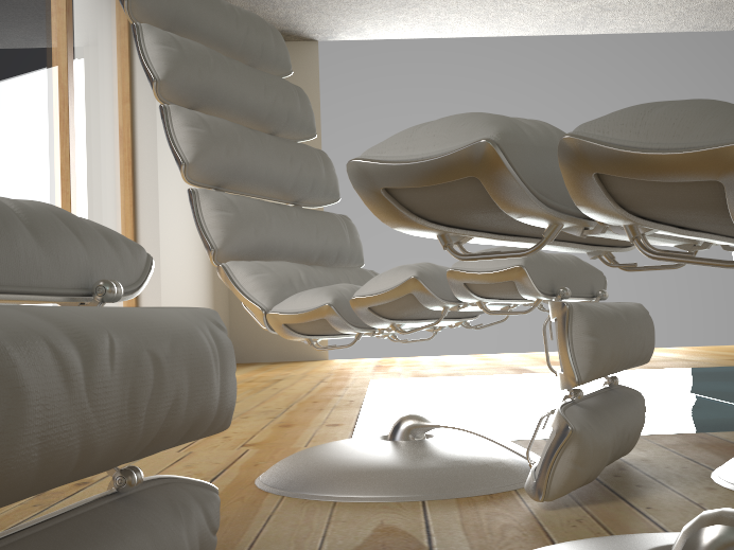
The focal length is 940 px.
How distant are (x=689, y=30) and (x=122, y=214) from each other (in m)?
4.64

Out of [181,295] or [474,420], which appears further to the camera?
[181,295]

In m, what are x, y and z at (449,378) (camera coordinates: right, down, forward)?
(0.38, 0.49, 4.37)

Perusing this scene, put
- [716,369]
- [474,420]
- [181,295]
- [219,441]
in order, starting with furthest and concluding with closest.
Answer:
[181,295] → [716,369] → [474,420] → [219,441]

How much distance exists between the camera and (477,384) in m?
3.95

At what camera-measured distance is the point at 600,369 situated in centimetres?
134

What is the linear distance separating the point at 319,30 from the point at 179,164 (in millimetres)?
5631

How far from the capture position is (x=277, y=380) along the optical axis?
4.73 m

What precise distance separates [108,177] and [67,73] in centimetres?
72

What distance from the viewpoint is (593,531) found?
119 cm

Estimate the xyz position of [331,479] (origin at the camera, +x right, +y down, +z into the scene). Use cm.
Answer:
(-6, 33, 153)

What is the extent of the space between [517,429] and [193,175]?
108 cm

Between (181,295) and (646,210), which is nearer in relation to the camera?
(646,210)

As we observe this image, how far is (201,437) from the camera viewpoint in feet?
2.80

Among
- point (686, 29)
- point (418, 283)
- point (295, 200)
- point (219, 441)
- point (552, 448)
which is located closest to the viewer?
point (552, 448)

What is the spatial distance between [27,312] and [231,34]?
4.71 ft

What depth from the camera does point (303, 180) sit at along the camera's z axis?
195cm

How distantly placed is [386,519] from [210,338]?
60 centimetres

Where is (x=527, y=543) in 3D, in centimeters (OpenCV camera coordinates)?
(20, 33, 115)

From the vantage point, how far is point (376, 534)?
4.05ft

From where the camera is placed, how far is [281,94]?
198 centimetres

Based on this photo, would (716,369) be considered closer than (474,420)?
No

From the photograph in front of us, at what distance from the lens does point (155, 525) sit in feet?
2.57
